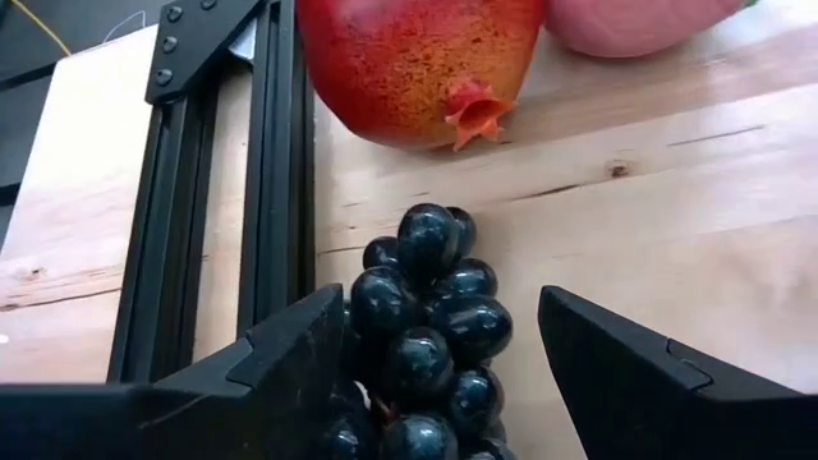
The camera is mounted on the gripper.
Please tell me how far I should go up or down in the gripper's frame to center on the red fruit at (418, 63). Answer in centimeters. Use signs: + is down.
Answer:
-6.1
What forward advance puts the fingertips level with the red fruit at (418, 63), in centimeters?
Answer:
2.7
